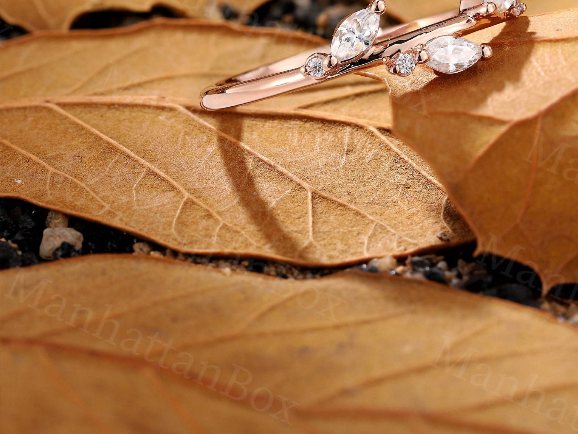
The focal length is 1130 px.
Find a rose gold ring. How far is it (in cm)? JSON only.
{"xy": [386, 44], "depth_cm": 7.3}
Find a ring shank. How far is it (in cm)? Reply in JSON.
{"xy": [292, 73], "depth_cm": 7.3}
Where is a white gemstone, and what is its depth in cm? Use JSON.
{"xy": [452, 54], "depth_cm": 6.8}
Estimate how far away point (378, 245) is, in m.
0.068
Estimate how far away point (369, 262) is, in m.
0.069
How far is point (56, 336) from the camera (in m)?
0.061
